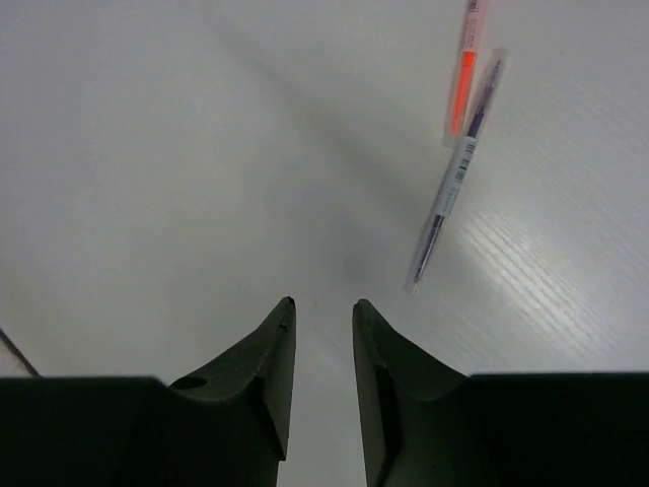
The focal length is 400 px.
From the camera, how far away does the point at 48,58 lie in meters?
0.309

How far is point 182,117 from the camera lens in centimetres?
28.5

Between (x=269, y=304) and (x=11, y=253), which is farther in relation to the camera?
(x=11, y=253)

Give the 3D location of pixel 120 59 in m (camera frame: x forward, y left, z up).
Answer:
(0.293, 0.157, 0.140)

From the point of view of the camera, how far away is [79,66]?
30.3 cm

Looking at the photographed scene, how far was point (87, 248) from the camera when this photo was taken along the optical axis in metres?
0.318

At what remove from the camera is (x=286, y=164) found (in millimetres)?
268

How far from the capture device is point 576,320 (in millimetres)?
233

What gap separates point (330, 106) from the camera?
0.257m

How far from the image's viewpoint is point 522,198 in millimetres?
233

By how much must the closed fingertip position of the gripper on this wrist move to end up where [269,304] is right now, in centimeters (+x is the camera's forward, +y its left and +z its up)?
(13.3, 4.1, -1.8)

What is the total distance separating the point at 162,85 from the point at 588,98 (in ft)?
0.904

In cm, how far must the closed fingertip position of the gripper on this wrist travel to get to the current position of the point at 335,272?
11.9

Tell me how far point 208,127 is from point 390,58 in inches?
5.21

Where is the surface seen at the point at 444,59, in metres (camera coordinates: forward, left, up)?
(0.237, -0.067, 0.113)

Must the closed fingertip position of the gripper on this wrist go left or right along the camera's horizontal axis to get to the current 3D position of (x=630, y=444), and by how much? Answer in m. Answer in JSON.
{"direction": "right", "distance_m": 0.026}

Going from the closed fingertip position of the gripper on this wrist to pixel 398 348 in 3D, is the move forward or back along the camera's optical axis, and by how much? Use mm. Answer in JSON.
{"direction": "back", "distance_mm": 54}

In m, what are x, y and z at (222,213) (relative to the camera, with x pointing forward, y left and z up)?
(0.284, 0.078, 0.025)

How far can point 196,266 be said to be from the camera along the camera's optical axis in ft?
0.964

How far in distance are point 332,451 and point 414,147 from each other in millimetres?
215

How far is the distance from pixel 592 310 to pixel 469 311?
0.226 feet

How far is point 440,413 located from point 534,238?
219mm

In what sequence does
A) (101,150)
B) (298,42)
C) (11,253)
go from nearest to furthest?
(298,42) → (101,150) → (11,253)

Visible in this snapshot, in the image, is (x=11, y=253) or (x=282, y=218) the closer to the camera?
(x=282, y=218)

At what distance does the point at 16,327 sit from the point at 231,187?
0.801 ft

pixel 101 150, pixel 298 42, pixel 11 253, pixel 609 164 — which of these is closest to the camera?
pixel 609 164

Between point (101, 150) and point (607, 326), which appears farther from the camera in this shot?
point (101, 150)
